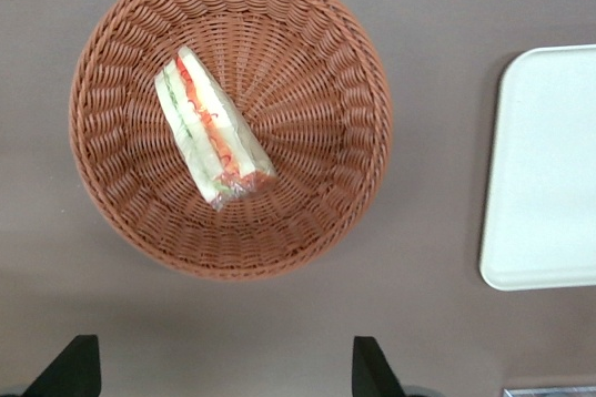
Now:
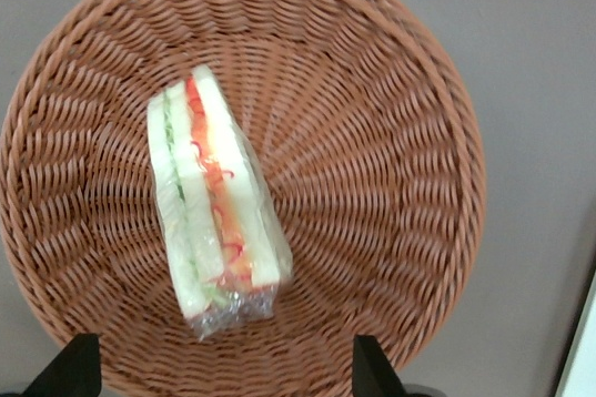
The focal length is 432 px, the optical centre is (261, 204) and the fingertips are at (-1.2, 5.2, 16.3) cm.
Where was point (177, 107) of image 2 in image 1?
[173, 79]
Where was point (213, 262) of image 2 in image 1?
[215, 167]
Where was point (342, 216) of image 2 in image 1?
[302, 126]
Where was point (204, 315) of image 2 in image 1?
[217, 198]
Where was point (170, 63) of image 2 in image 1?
[161, 48]
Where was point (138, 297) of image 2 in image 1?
[180, 212]
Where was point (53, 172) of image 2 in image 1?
[105, 140]
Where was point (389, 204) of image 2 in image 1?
[333, 111]
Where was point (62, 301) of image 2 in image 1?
[133, 221]
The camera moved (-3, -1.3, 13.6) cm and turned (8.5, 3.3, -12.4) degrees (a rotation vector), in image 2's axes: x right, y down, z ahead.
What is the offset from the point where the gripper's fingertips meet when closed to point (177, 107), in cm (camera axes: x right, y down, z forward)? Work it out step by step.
Match in image 1: (173, 79)
Lens distortion: small
Corrected for the turn = (173, 79) rotated by (-8.5, -3.3, 12.4) degrees = (172, 127)
Disparity in y = 127 - 107 = 20 px
Pixels from centre = 127 - 204 = -77 px
Depth = (focal length * move down - pixels from centre * move ahead) / disparity = (432 * (-1.3) - (-77) * 13.6) / 20 = (-561.6 - (-1047.2)) / 20 = 485.6 / 20 = 24.3 cm
Right of the camera = (x - centre x) * depth / focal length = (177 - 261) * 24.3 / 432 = -4.7 cm
Down from the camera = (y - centre y) * depth / focal length = (107 - 204) * 24.3 / 432 = -5.5 cm
Offset = (right, down, depth) - fingertips = (-4.7, -5.5, 24.3) - (-1.2, 5.2, 16.3) = (-3.5, -10.7, 8.0) cm
Between the fingers? no
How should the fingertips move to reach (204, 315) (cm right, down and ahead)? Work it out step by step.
Match in image 1: (217, 198)
Lens distortion: small
Corrected for the turn = (217, 198) rotated by (-8.5, -3.3, 12.4) degrees = (187, 250)
Disparity in y = 250 - 315 = -65 px
Pixels from centre = 250 - 204 = 46 px
Depth = (focal length * move down - pixels from centre * move ahead) / disparity = (432 * (-1.3) - 46 * 13.6) / (-65) = (-561.6 - 625.6) / (-65) = -1187.2 / (-65) = 18.3 cm
Right of the camera = (x - centre x) * depth / focal length = (204 - 261) * 18.3 / 432 = -2.4 cm
Down from the camera = (y - centre y) * depth / focal length = (315 - 204) * 18.3 / 432 = 4.7 cm
Offset = (right, down, depth) - fingertips = (-2.4, 4.7, 18.3) - (-1.2, 5.2, 16.3) = (-1.2, -0.5, 2.0) cm
Between the fingers? no
